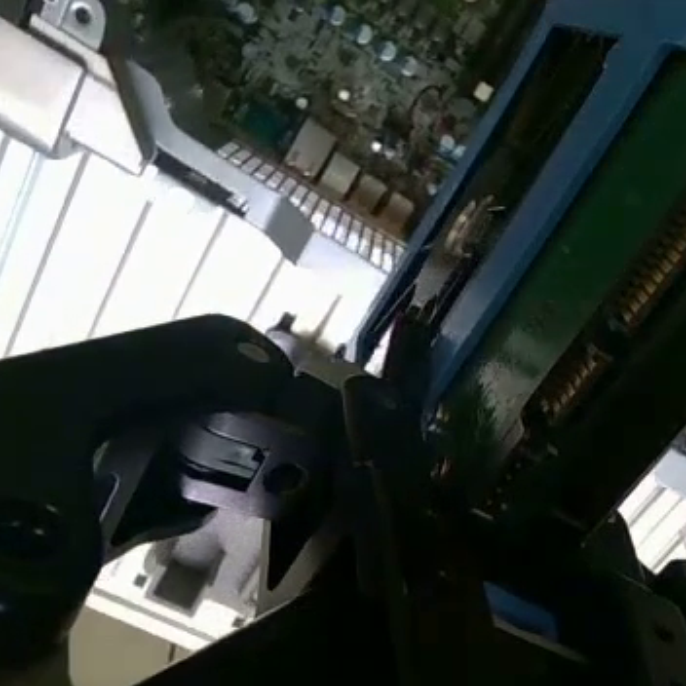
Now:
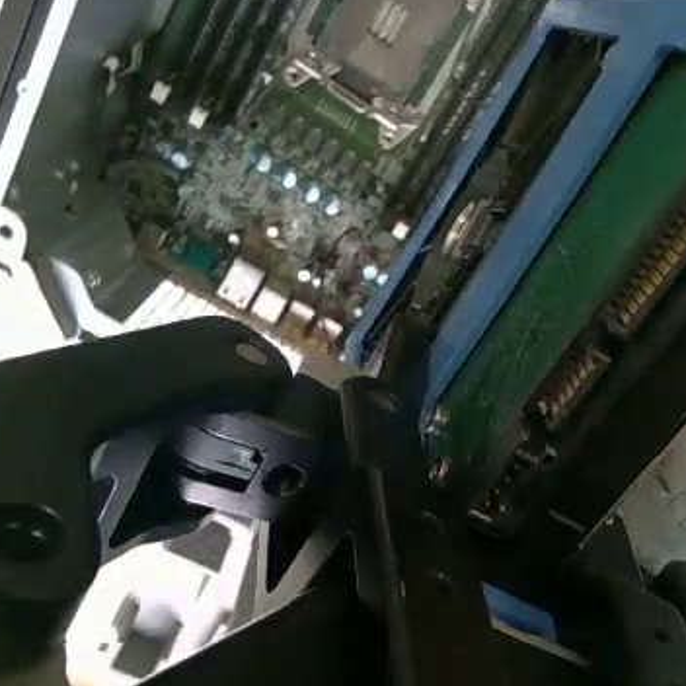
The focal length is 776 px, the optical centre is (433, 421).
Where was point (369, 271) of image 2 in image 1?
[445, 142]
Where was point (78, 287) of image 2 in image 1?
[157, 97]
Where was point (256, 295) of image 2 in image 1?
[326, 163]
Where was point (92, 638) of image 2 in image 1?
[125, 576]
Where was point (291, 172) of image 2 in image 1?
[365, 28]
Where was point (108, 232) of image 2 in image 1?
[179, 63]
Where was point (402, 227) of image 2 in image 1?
[485, 87]
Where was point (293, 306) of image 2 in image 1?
[363, 180]
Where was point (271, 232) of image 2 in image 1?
[343, 96]
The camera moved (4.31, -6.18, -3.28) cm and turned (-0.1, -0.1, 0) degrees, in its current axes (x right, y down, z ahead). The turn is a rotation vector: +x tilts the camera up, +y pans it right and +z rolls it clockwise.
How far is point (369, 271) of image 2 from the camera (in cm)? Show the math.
In image 1: (445, 142)
Lens distortion: small
Corrected for the turn = (445, 142) rotated by (0.1, 0.1, 0) degrees = (446, 140)
Shift in y = 140 - 271 = -131 px
Pixels from centre = 140 - 421 = -281 px
Depth = (focal length * move down - pixels from centre * move ahead) / shift = (776 * (-6.18) - (-281) * (-3.28)) / (-131) = (-4795.68 - 921.68) / (-131) = -5717.36 / (-131) = 43.6 cm
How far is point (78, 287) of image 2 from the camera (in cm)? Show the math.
In image 1: (157, 97)
Lens distortion: small
Corrected for the turn = (157, 97) rotated by (0.1, 0.1, 0) degrees = (158, 96)
Shift in y = 96 - 287 = -191 px
Pixels from centre = 96 - 421 = -325 px
Depth = (focal length * move down - pixels from centre * move ahead) / shift = (776 * (-6.18) - (-325) * (-3.28)) / (-191) = (-4795.68 - 1066) / (-191) = -5861.68 / (-191) = 30.7 cm
